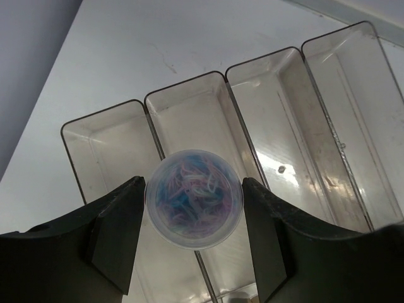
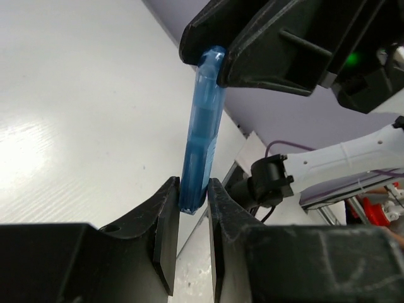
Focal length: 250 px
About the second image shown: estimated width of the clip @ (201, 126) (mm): 14
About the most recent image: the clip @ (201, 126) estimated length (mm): 82
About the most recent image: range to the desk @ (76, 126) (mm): 365
